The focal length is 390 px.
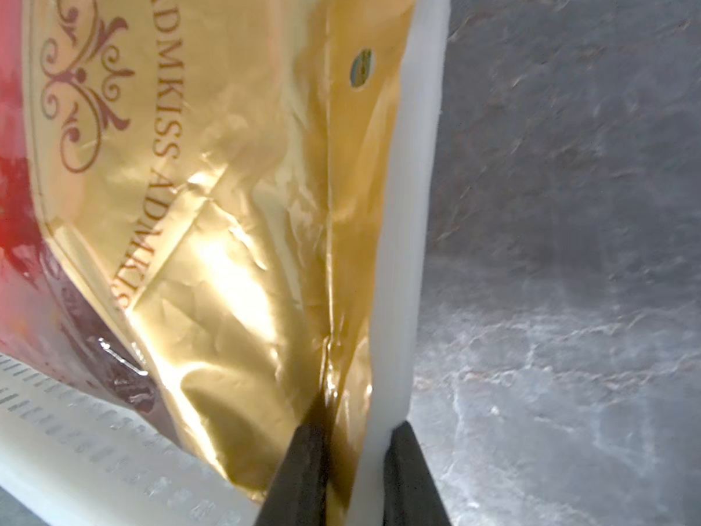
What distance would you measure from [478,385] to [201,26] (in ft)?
0.548

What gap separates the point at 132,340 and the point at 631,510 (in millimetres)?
186

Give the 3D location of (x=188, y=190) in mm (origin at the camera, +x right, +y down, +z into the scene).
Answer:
(-39, -17, 93)

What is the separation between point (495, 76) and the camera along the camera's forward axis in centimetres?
17.6

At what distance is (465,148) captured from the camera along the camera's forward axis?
0.603 feet

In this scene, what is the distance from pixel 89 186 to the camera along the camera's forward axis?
102mm

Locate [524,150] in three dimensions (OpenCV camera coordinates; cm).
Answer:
(7.8, -4.7, 17.2)

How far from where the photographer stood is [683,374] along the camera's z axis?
0.149 metres

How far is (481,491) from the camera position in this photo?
179 mm

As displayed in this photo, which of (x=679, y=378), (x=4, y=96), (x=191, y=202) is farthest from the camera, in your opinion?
(x=679, y=378)

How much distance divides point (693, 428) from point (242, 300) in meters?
0.168

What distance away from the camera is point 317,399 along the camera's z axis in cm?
9.9

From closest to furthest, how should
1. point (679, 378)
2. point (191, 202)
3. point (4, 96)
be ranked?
point (191, 202) < point (4, 96) < point (679, 378)

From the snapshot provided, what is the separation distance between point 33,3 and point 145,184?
67mm

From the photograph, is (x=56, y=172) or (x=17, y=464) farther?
(x=17, y=464)

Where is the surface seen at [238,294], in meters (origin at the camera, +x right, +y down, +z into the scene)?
(-0.028, 0.007, 0.097)

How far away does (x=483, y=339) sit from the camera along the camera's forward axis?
0.591 feet

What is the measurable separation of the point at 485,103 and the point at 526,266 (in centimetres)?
7.3

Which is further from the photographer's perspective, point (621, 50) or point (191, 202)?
point (621, 50)

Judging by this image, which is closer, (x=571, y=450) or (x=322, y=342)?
(x=322, y=342)

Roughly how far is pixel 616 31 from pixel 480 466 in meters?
0.182

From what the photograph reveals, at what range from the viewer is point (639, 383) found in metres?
0.154

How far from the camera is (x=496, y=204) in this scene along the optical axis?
0.178 metres
